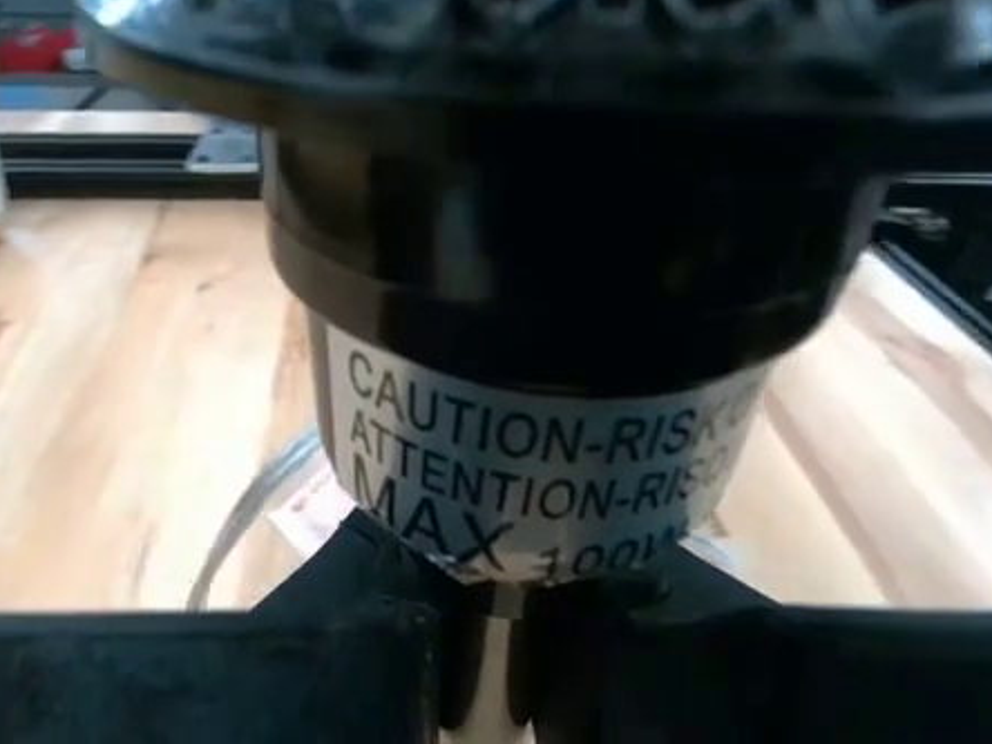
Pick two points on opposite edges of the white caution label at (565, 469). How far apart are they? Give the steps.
True size ≈ 3.6 cm
Opposite edges: (335, 449), (724, 484)
Apparent size = √((724 − 335)² + (484 − 449)²) = 391 px
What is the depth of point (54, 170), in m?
0.457
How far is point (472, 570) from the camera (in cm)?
6.5
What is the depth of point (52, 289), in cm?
37.3
